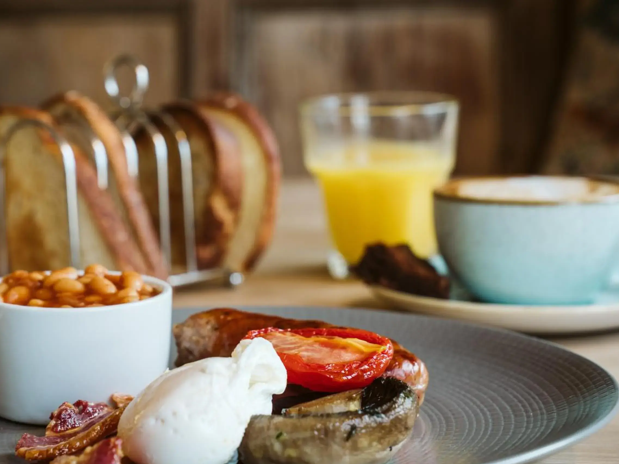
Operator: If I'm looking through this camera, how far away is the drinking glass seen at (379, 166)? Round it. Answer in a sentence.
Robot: The drinking glass seen at (379, 166) lies at roughly 78 centimeters from the camera.
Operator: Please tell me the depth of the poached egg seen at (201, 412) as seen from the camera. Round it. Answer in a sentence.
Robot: The distance from the camera to the poached egg seen at (201, 412) is 43 centimeters.
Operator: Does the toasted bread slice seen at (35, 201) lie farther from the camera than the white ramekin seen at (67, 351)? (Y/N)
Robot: Y.
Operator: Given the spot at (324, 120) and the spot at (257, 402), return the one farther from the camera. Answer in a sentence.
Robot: Measured from the camera, the farther of the spot at (324, 120) and the spot at (257, 402) is the spot at (324, 120).
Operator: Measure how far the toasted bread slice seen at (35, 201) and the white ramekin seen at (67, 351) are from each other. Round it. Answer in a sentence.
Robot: The actual distance between the toasted bread slice seen at (35, 201) and the white ramekin seen at (67, 351) is close to 22 centimeters.
